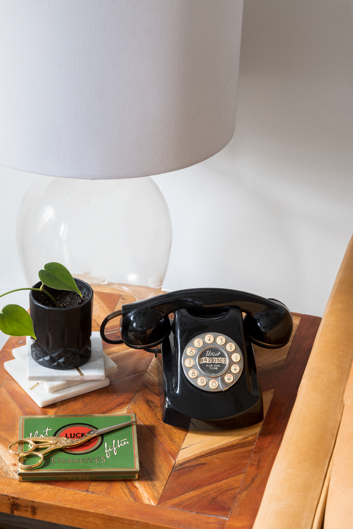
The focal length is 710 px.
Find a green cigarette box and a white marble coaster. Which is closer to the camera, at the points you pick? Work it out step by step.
Green cigarette box: pixel (86, 454), depth ≈ 82.6 cm
White marble coaster: pixel (43, 393), depth ≈ 91.1 cm
Compare the depths: 82.6 < 91.1
Closer: green cigarette box
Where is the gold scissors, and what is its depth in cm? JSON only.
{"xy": [56, 444], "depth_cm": 82.8}
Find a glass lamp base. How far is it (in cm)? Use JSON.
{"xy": [97, 232], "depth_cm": 109.6}
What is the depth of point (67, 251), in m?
1.08
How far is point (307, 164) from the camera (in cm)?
115.6
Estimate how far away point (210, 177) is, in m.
1.22
